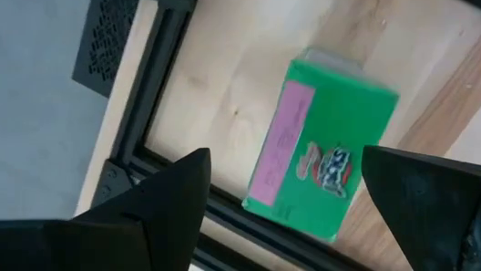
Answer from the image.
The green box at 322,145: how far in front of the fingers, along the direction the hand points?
roughly 2.9 centimeters
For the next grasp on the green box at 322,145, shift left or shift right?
right
